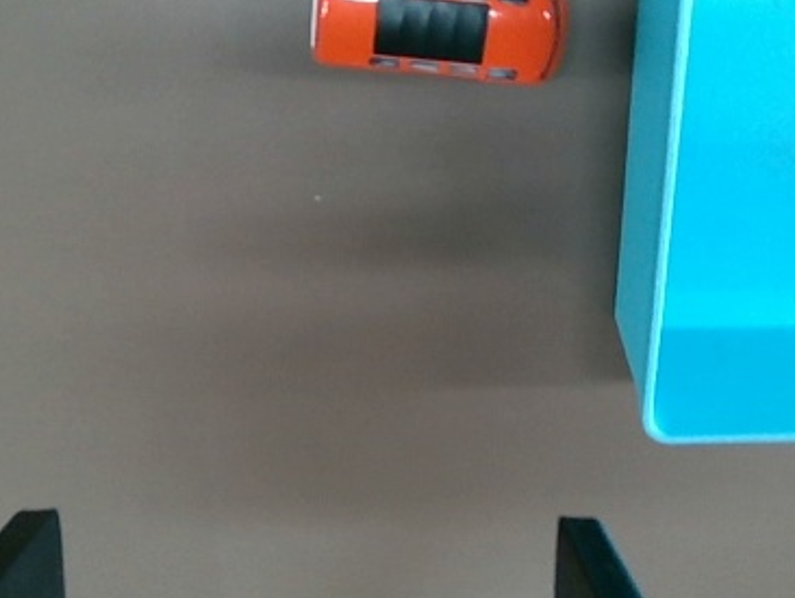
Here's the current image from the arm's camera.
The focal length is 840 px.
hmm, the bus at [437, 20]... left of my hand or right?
right
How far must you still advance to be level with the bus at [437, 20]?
9.3 inches
